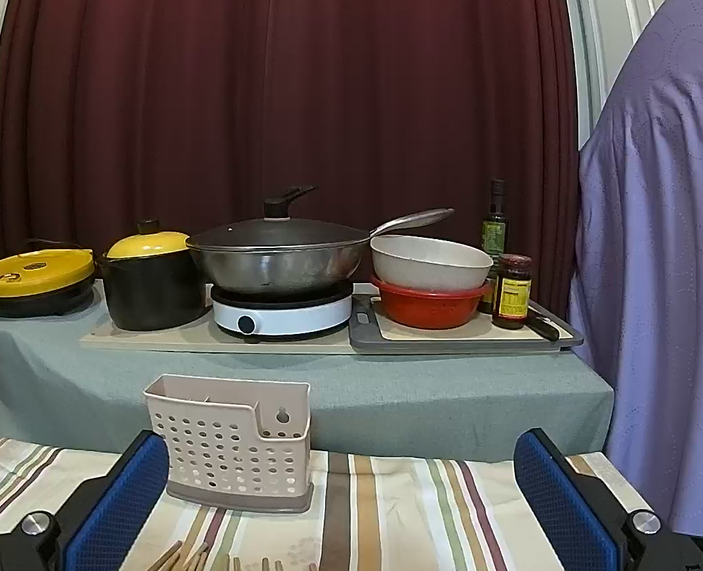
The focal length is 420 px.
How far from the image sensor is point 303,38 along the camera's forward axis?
3.060 ft

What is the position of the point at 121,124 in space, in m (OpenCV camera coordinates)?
(-0.646, -0.472, 0.997)

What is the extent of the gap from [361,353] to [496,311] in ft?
0.863

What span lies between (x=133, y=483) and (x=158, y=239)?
2.371 ft

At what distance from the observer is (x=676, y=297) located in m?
0.537

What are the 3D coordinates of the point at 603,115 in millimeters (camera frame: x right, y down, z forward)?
(584, -407, 789)

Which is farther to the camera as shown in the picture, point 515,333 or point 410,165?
point 410,165

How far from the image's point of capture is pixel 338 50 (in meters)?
0.940

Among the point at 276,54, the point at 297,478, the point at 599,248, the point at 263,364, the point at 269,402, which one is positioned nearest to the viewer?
the point at 297,478

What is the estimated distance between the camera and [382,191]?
3.485ft

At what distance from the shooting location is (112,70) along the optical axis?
0.940 meters

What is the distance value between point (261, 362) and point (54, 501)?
1.259 feet

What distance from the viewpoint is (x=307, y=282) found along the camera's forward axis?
0.643 meters

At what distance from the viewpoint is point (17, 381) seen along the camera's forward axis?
0.599m

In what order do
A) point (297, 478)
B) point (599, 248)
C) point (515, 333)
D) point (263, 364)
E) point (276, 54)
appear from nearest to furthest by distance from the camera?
point (297, 478)
point (263, 364)
point (515, 333)
point (599, 248)
point (276, 54)

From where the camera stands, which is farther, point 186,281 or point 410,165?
point 410,165

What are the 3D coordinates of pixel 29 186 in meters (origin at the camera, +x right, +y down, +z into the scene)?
(-0.991, -0.331, 0.986)

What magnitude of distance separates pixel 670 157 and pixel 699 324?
29.8cm

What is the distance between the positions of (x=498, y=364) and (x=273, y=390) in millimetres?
373

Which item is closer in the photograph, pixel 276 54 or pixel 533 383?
pixel 533 383

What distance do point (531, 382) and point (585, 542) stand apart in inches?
23.17

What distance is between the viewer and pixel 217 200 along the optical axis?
107.8cm

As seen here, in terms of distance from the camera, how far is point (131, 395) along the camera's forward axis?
583 mm
